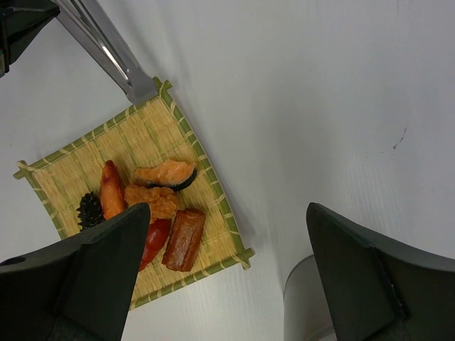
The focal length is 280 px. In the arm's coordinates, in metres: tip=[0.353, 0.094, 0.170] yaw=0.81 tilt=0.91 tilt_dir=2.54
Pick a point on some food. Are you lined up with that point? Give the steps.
Food: at (182, 248)
Spot straight below the gripper: (259, 195)
Error right in the picture ≈ -0.081 m
Error up in the picture ≈ -0.056 m
Picture right, in the arm's axes = (cos(yaw), sin(yaw)) = (cos(0.81), sin(0.81)) = (0.689, 0.724)
Picture up, in the arm's axes = (-sin(yaw), cos(yaw)) = (-0.724, 0.689)
Move = error right × picture right + error up × picture up = -0.081 × (0.689, 0.724) + (-0.056) × (-0.724, 0.689) = (-0.015, -0.097) m
Goal = tip + move = (0.353, 0.094) + (-0.015, -0.097) = (0.338, -0.003) m
Distance to move = √((-0.015)² + (-0.097)²) = 0.098 m
Lined up (within 0.02 m)? 0.098 ≥ 0.02, so no
